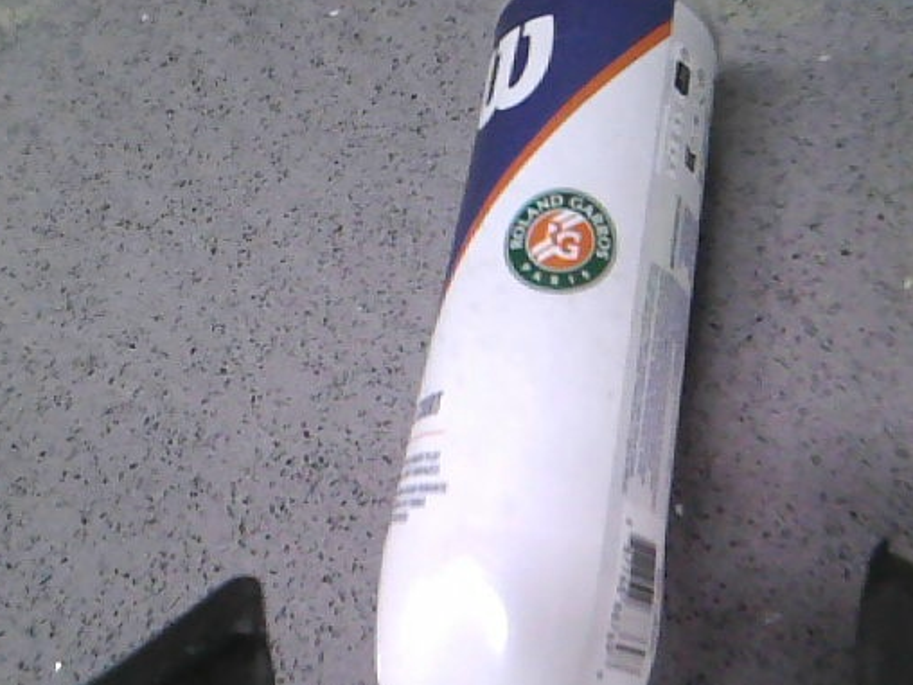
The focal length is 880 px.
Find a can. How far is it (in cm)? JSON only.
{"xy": [523, 563], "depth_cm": 19.3}
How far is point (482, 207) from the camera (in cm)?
23.0
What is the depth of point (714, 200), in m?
0.303
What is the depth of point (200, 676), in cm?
9.4
